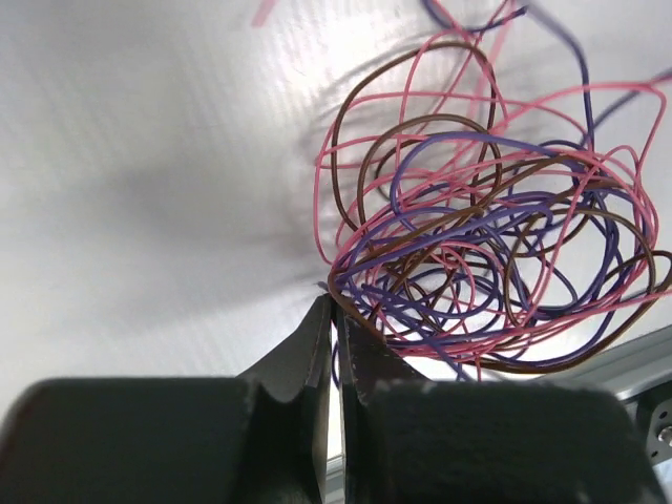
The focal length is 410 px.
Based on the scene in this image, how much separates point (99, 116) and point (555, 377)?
10.08 inches

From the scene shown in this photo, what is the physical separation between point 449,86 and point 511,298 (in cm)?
9.7

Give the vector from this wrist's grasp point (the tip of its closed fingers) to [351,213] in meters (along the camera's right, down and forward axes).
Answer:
(0.012, -0.037, 0.006)

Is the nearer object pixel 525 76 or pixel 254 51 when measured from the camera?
pixel 254 51

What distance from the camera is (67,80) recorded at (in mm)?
121

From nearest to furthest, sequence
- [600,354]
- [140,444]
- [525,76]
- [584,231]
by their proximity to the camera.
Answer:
[140,444]
[525,76]
[584,231]
[600,354]

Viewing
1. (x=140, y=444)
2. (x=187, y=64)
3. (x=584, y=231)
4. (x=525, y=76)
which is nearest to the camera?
(x=140, y=444)

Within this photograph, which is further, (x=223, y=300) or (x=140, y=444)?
(x=223, y=300)

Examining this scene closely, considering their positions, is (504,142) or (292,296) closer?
(504,142)

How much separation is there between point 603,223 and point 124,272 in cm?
20.5

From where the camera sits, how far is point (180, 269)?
0.153 m

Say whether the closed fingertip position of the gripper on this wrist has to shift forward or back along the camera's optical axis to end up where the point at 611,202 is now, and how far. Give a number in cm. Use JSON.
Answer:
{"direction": "forward", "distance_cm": 3.2}

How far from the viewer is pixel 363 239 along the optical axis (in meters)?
0.138

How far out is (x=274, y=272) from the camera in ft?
0.532

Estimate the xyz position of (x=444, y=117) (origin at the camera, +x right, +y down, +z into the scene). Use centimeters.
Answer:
(4.3, -5.3, 14.2)

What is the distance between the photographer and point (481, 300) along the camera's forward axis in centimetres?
18.3

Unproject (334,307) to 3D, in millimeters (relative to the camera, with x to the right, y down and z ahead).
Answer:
(4, 14, 140)

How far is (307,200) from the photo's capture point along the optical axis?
152 mm

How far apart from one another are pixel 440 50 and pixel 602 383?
220 mm

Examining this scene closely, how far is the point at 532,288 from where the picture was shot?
192 millimetres

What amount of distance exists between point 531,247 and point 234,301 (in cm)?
12.6

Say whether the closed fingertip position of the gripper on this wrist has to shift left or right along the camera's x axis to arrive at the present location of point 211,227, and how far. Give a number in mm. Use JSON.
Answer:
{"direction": "left", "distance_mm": 39}

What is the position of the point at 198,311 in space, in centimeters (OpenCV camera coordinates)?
(-4.9, 1.8, 16.2)

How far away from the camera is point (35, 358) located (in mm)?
155

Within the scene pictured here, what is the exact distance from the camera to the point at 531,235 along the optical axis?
172 millimetres

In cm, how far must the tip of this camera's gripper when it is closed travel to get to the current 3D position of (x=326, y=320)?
2.9

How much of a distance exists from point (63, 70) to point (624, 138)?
0.212 m
